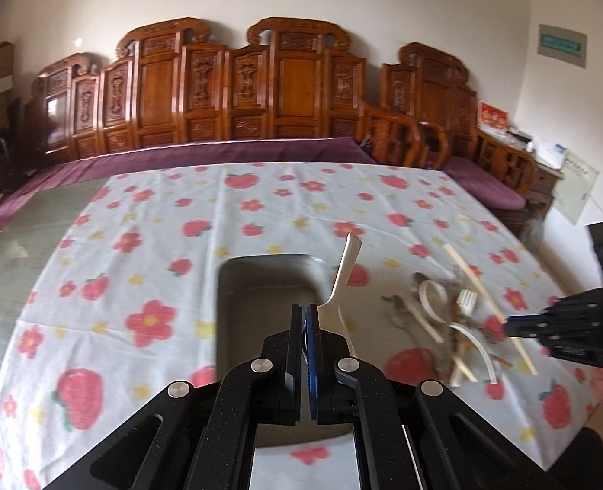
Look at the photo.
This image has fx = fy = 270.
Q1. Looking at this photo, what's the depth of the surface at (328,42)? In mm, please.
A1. It's about 1050 millimeters away.

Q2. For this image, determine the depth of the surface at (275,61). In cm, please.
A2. About 105.7 centimeters.

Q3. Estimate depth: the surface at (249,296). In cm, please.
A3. I'd say 32.3 centimeters.

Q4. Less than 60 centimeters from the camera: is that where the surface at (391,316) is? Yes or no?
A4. yes

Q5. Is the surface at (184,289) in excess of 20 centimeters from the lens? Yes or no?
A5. yes

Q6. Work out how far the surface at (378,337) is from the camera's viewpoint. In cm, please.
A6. Around 29.2 centimeters.

